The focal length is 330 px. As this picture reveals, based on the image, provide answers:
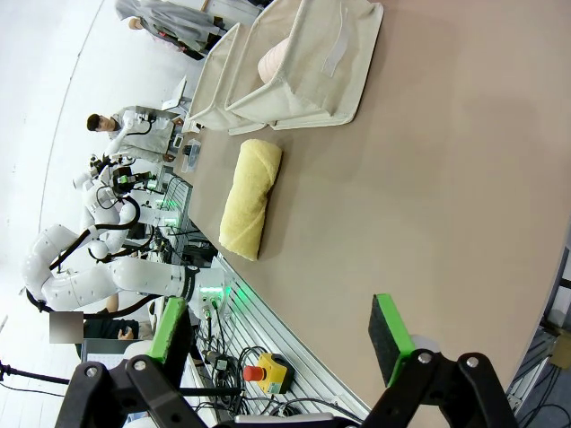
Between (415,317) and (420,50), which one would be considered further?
(420,50)

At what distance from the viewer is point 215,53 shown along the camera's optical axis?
84.4cm

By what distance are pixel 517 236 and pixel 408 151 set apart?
0.165m

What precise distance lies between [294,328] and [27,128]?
4.981m

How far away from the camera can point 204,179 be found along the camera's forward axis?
1.093m

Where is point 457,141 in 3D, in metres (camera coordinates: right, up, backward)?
(0.175, 0.075, -0.295)

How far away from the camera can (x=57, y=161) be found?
3.807 metres

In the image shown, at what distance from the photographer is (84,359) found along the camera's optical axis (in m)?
1.085

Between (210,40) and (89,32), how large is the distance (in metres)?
3.157

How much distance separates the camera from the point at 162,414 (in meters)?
0.071

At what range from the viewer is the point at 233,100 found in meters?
0.633

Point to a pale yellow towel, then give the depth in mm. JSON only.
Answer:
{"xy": [250, 200], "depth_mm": 586}

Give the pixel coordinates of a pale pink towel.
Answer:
(272, 64)

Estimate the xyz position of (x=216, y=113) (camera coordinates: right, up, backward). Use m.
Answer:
(-0.151, 0.222, -0.685)

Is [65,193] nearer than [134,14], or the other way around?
[134,14]

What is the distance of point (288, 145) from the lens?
1.977ft

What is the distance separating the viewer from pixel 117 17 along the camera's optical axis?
401.4 cm

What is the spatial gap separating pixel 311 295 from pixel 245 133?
1.670 ft

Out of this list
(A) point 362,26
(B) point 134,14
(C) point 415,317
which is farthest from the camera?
(B) point 134,14
